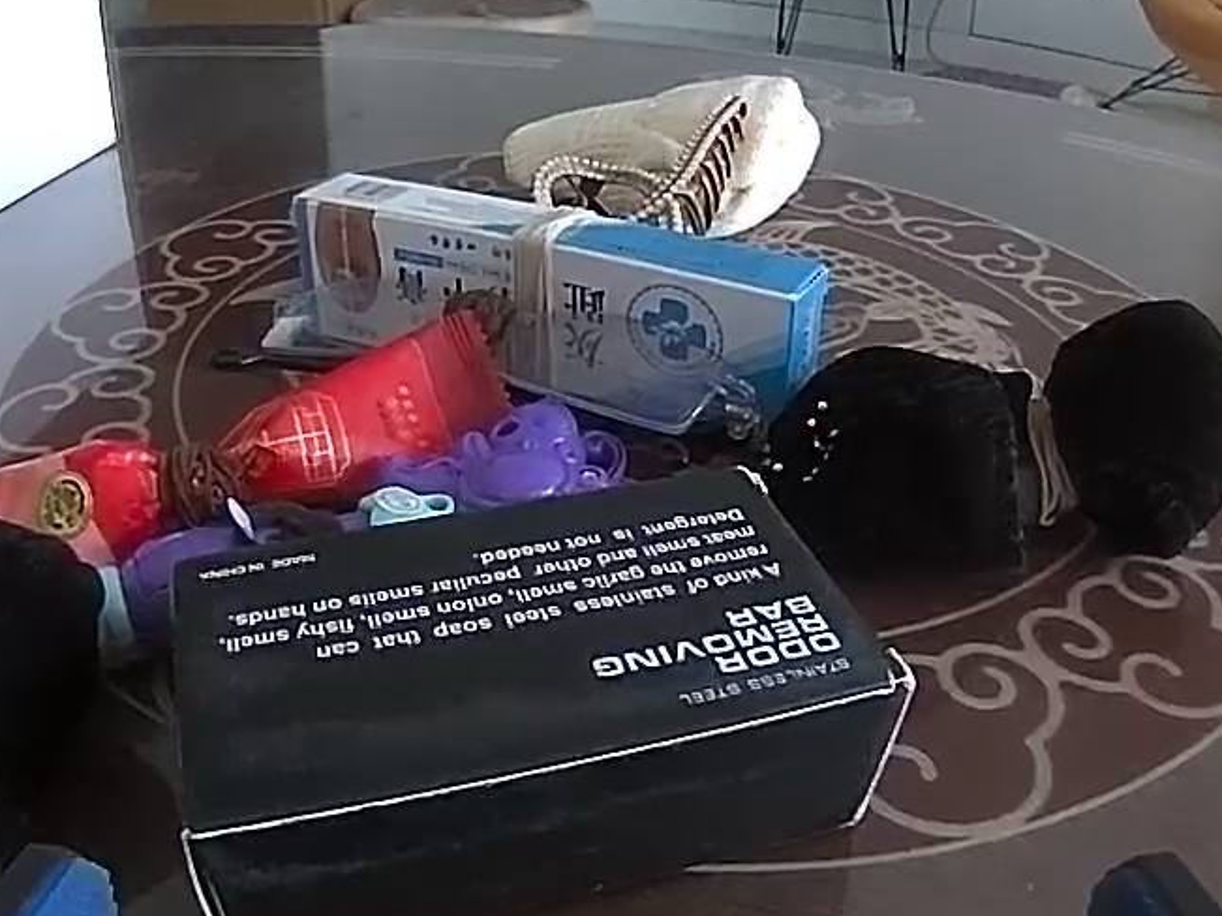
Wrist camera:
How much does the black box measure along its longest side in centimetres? 9 centimeters.
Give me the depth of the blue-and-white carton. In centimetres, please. 24 centimeters.
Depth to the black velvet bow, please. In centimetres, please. 20 centimeters.
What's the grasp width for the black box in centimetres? 6 centimeters.
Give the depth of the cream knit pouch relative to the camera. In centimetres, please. 31 centimeters.
